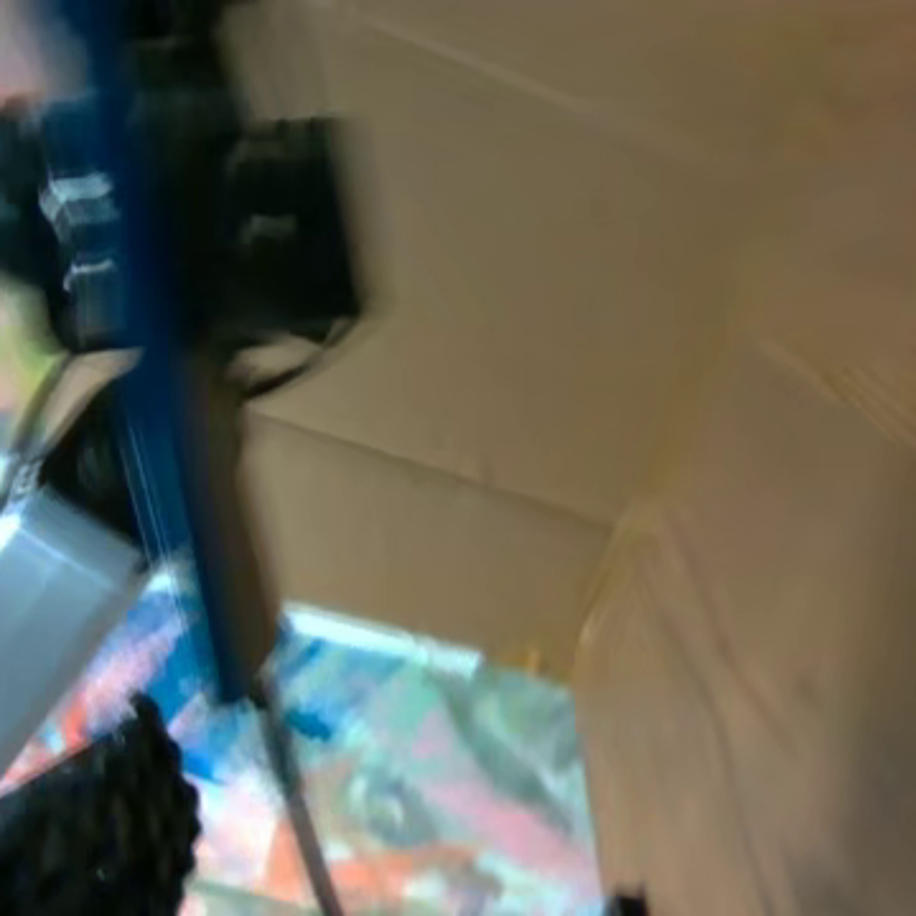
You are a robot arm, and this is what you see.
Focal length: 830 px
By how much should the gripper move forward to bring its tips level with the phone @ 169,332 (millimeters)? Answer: Roughly 87 mm.
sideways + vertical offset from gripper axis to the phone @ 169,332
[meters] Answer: The gripper should go 0.080 m left and 0.025 m up.
